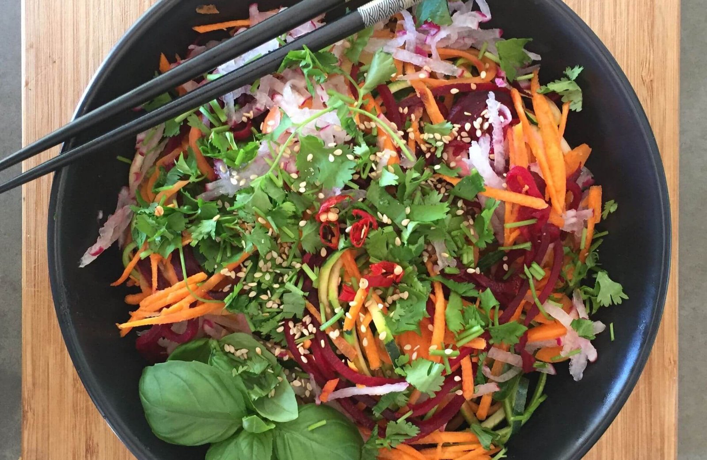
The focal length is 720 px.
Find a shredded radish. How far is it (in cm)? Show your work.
Pixel: (368, 390)
Endpoints: (328, 395), (409, 385)
Span in pixels = √((409 - 328)² + (395 - 385)²) = 82 px
Physical span ≈ 3.3 cm
Depth = focal length × physical span / span in pixels = 720 × 3.3 / 82 = 29.0 cm
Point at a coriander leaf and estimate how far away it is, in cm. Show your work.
Pixel: (324, 163)
Endpoints: (300, 148), (351, 178)
Span in pixels = √((351 - 300)² + (178 - 148)²) = 59 px
Physical span ≈ 2.3 cm
Depth = focal length × physical span / span in pixels = 720 × 2.3 / 59 = 28.1 cm
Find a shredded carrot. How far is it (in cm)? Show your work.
Pixel: (550, 145)
Endpoints: (534, 72), (563, 210)
Span in pixels = √((563 - 534)² + (210 - 72)²) = 141 px
Physical span ≈ 5.9 cm
Depth = focal length × physical span / span in pixels = 720 × 5.9 / 141 = 30.1 cm
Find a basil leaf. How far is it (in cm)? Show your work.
Pixel: (190, 402)
Endpoints: (139, 386), (242, 416)
Span in pixels = √((242 - 139)² + (416 - 386)²) = 107 px
Physical span ≈ 4.2 cm
Depth = focal length × physical span / span in pixels = 720 × 4.2 / 107 = 28.3 cm
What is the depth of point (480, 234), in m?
0.294
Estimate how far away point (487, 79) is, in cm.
30.9
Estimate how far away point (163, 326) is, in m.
0.304
